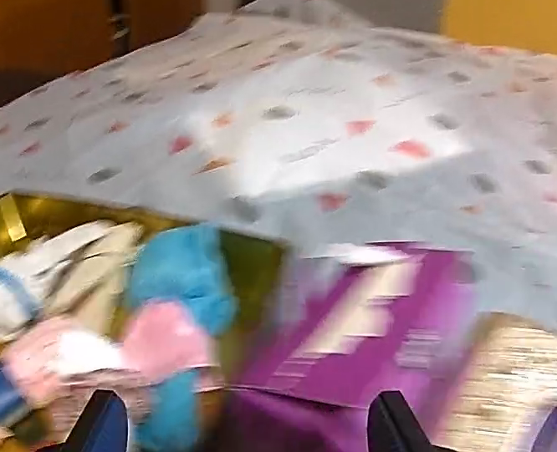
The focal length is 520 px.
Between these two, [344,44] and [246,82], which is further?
[344,44]

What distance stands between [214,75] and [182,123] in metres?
0.14

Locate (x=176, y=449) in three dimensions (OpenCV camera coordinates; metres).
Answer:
(-0.054, 0.120, 0.254)

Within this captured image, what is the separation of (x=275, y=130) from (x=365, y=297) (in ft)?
1.25

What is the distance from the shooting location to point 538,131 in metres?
0.67

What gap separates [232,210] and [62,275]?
164mm

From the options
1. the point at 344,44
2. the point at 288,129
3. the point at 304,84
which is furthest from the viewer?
the point at 344,44

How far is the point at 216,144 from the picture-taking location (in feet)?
1.82

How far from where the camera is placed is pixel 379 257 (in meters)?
0.22

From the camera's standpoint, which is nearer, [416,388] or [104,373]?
[416,388]

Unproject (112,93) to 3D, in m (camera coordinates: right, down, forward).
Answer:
(-0.247, -0.202, 0.727)

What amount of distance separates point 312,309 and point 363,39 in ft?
2.45

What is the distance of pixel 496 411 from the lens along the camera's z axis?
0.19m

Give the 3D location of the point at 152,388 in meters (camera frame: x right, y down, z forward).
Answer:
(-0.070, 0.091, 0.270)

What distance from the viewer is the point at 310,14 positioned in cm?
102.2

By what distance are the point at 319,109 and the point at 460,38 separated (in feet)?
1.55

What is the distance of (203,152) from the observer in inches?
21.64

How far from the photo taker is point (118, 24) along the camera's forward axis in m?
1.32

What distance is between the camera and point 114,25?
1.31 m

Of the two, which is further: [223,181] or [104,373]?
[223,181]

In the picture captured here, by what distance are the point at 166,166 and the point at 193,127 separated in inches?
3.54

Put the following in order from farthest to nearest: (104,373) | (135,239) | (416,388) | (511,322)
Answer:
(135,239) > (104,373) > (511,322) > (416,388)

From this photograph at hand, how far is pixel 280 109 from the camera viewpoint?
59.3cm
